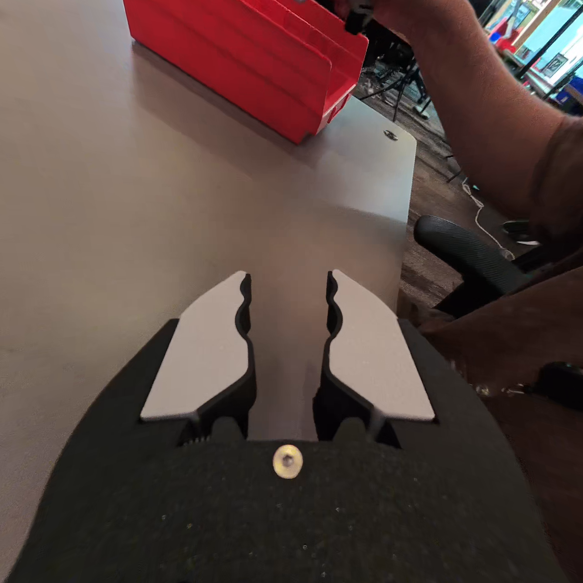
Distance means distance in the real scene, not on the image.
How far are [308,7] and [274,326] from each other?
508mm

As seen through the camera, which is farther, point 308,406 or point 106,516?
point 308,406

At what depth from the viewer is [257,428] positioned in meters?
0.162

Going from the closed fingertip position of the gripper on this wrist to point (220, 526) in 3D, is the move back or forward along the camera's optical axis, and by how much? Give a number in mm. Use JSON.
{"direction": "back", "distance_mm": 102}

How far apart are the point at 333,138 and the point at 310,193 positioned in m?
0.170

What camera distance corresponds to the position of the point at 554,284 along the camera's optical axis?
0.717ft

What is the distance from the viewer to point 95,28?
0.314 meters

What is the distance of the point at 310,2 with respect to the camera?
1.240 feet

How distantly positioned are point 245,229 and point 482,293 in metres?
0.376

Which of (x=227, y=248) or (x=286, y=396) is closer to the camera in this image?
(x=286, y=396)

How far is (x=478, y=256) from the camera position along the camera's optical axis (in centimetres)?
36.9

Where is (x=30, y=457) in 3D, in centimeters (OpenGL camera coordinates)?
(-12.9, -8.2, -12.0)

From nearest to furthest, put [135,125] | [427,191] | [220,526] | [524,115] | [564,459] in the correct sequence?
[220,526] → [564,459] → [135,125] → [524,115] → [427,191]

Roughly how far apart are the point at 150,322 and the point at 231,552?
160 mm

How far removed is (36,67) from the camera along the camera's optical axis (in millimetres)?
245

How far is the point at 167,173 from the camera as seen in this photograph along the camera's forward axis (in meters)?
0.241

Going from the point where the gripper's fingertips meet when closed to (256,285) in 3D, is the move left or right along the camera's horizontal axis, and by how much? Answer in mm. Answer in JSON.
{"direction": "left", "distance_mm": 30}

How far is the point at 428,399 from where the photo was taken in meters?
0.065

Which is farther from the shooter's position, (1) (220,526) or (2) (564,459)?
(2) (564,459)

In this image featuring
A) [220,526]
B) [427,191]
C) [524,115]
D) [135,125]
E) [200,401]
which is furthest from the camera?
[427,191]

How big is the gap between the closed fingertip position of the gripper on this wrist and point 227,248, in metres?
0.102

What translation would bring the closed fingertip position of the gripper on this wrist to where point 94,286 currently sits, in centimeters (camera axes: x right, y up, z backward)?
(-13.4, -0.6, -2.5)

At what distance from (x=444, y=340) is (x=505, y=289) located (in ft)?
0.565

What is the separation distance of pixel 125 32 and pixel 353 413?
529 millimetres

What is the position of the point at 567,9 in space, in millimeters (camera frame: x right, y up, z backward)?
(4229, 4322, -3745)

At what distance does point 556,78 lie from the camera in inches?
152.41

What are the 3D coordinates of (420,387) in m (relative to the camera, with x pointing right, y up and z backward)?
(0.036, -0.026, -0.068)
